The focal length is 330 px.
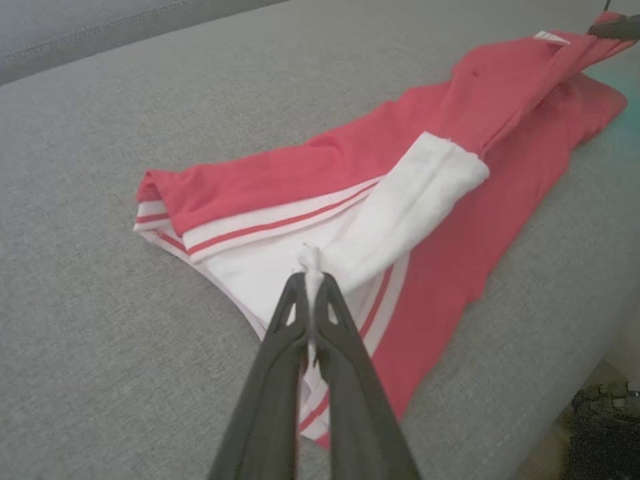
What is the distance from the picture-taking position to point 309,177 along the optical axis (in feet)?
0.647

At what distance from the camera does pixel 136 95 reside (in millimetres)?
266

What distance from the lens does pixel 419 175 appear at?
14.8cm

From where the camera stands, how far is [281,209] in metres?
0.179

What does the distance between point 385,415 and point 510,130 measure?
224mm

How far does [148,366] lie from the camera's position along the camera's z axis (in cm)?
15.5

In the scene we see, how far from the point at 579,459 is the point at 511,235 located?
0.446 m

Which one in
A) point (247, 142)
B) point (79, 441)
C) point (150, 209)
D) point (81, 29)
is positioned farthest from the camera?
point (81, 29)

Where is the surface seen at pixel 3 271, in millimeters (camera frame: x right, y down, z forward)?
(-179, 17, 172)

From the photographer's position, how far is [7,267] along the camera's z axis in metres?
0.173

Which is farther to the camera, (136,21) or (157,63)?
(136,21)

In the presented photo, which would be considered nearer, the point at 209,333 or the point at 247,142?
the point at 209,333

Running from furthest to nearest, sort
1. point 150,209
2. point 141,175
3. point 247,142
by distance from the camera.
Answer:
point 247,142, point 141,175, point 150,209

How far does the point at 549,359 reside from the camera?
20.1 cm

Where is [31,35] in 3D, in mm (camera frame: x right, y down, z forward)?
(-368, -263, 394)

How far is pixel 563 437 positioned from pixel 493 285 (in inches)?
18.59

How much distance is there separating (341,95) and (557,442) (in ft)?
1.947

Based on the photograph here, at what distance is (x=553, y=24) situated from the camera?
0.425 metres

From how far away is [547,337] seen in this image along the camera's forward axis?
0.206m

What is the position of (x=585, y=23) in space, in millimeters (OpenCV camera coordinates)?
(368, -302, 452)

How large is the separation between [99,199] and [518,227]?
0.278m

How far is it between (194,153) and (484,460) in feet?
0.853

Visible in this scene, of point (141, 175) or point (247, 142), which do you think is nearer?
point (141, 175)
